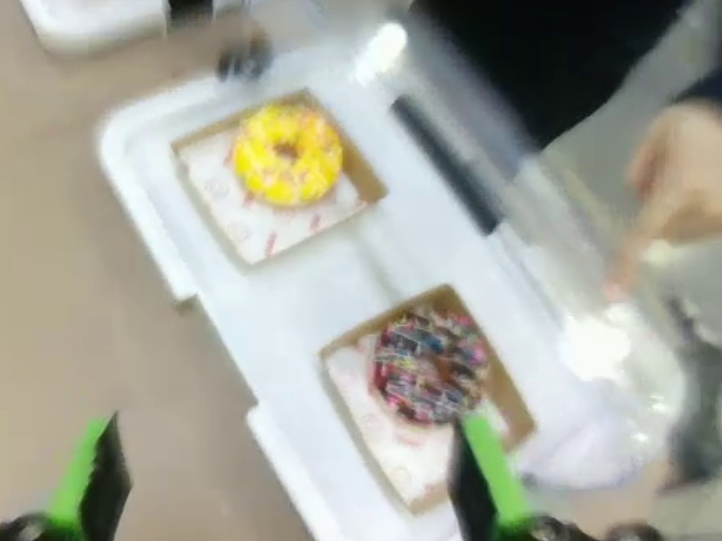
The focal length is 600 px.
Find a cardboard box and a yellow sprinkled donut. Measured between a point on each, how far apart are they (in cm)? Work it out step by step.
Cardboard box: at (253, 228), depth ≈ 50.3 cm
Yellow sprinkled donut: at (286, 148), depth ≈ 50.9 cm
Difference in the image plane ≈ 7.4 cm
Depth difference = 50.9 − 50.3 = 0.6 cm
Distance = √(difference in the image plane² + depth difference²) = √(7.4² + 0.6²) = 7.4 cm
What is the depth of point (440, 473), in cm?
44.5
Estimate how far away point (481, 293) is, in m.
0.512
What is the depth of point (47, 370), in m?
0.438
